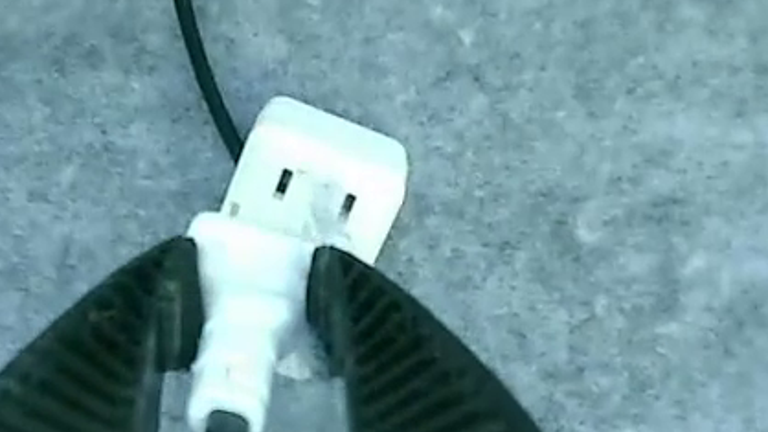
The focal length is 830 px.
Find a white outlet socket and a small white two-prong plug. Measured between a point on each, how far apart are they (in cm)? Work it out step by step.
White outlet socket: pixel (322, 179), depth ≈ 14.9 cm
Small white two-prong plug: pixel (241, 320), depth ≈ 12.1 cm
Offset in the image plane ≈ 2.2 cm
Depth offset = 14.9 - 12.1 = 2.8 cm
Straight-line distance = sqrt(offset in the image plane^2 + depth offset^2) = sqrt(2.2^2 + 2.8^2) = 3.6 cm
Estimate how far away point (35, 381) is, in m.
0.096
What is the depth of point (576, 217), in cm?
16.2
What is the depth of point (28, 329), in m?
0.190
